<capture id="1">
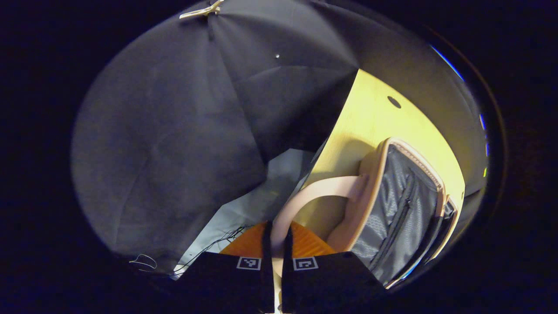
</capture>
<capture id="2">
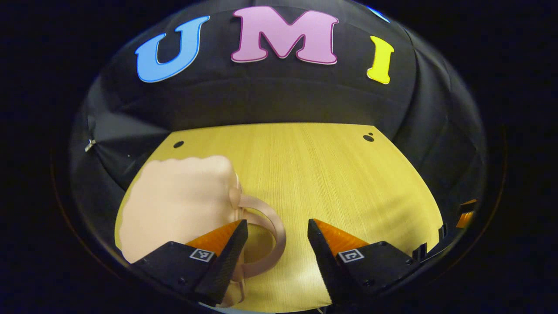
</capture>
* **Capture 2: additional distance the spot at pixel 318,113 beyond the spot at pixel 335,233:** 46 centimetres
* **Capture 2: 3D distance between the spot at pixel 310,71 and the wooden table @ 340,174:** 41 centimetres
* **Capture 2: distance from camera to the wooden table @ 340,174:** 39 centimetres
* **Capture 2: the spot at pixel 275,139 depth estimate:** 52 centimetres
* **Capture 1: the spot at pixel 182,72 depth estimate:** 16 centimetres
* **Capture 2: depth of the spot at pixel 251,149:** 48 centimetres
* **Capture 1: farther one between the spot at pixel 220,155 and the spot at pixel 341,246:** the spot at pixel 220,155
